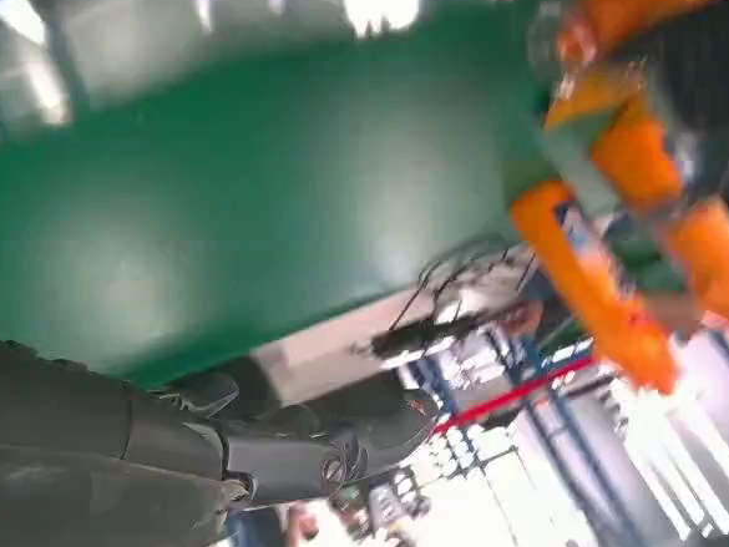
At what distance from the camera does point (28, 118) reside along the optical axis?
0.298m

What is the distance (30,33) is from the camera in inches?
10.04

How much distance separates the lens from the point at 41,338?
52.9cm

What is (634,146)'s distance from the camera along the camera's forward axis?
2.098 feet

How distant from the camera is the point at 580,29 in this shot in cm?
40.9

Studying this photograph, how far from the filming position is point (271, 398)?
85.0cm

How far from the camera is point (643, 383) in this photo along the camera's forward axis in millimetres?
633

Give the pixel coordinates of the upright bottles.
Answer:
(593, 294)
